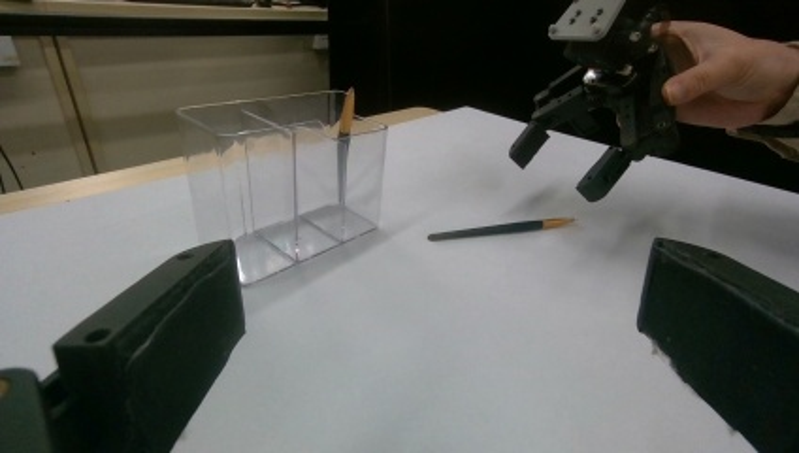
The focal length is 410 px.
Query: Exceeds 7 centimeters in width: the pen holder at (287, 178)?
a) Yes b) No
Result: a) Yes
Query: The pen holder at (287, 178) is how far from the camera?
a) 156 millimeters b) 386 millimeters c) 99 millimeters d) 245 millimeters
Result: d) 245 millimeters
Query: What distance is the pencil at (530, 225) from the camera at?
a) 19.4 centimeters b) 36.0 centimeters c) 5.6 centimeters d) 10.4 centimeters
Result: b) 36.0 centimeters
